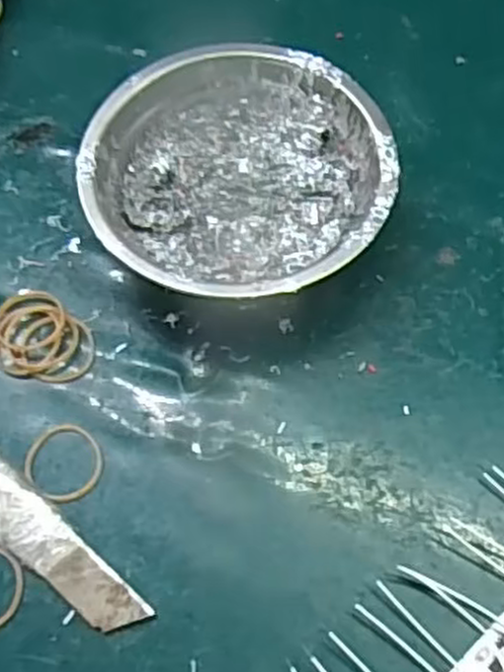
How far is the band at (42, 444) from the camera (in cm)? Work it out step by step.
Endpoints: (23, 464), (104, 464)
True size ≈ 3.1 cm
Size in the image = 104 - 23 = 81 px
Focal length ≈ 770 px
Depth = focal length × true size / size in the image = 770 × 3.1 / 81 = 29.5 cm
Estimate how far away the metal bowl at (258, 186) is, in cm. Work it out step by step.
Endpoints: (75, 171), (400, 171)
True size ≈ 14.0 cm
Size in the image = 400 - 75 = 325 px
Depth = focal length × true size / size in the image = 770 × 14.0 / 325 = 33.2 cm
